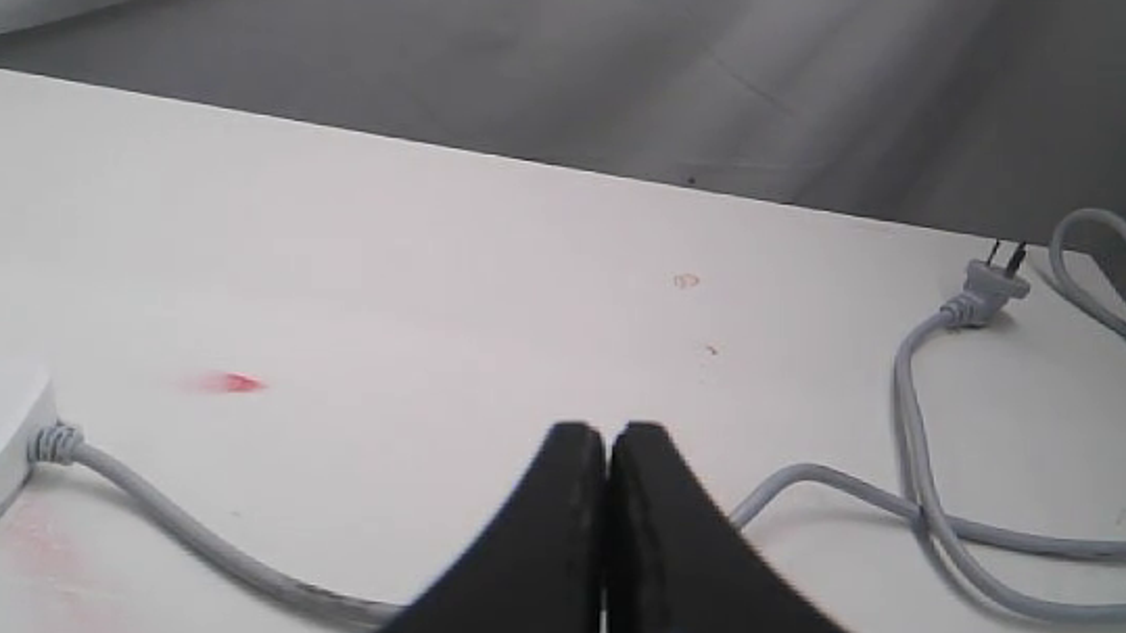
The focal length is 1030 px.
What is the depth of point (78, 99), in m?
0.687
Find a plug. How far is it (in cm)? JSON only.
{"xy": [993, 285], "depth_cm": 60.7}
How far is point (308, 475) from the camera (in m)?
0.403
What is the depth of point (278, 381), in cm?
45.4
